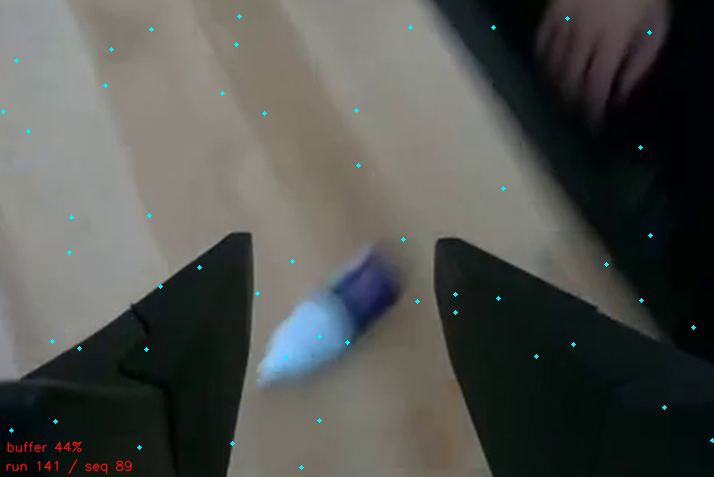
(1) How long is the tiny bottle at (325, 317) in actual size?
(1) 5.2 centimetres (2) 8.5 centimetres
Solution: (1) 5.2 centimetres
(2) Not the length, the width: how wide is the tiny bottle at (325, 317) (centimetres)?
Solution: 1.8 centimetres
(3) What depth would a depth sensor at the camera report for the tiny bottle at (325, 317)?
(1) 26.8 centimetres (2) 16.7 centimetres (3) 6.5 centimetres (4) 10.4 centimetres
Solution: (2) 16.7 centimetres
